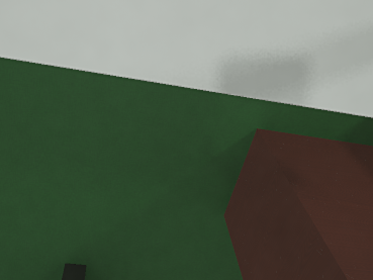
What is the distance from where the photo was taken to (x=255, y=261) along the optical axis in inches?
52.30

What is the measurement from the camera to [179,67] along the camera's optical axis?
401mm

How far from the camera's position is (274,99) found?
43.7 cm

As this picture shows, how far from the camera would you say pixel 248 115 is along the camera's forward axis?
1.46 metres

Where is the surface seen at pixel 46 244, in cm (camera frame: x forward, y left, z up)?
(170.0, 70.0, -52.7)

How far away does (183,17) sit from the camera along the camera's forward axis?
1.228 ft

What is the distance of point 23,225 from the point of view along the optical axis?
162.0 cm

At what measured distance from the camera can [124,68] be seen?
1.291 ft

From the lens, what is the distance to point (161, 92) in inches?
53.49

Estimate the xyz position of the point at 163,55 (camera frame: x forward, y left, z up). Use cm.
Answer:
(39.2, 2.7, 9.4)

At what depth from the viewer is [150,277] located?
1904mm
